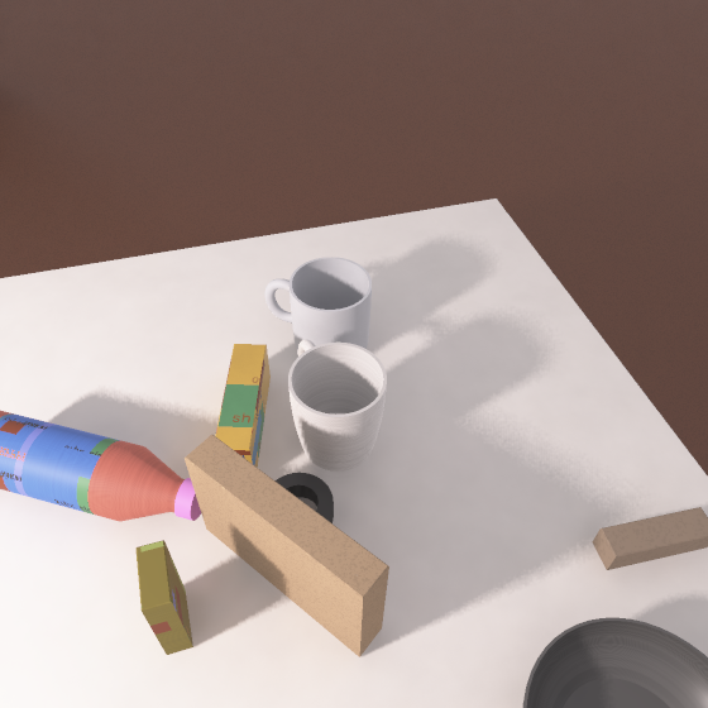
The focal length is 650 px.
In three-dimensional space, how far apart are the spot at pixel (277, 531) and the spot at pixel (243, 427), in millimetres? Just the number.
136
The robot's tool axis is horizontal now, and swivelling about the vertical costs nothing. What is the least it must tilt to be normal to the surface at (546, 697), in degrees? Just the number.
50
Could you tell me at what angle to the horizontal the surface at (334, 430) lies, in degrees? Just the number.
88
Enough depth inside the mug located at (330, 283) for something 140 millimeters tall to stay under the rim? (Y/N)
N
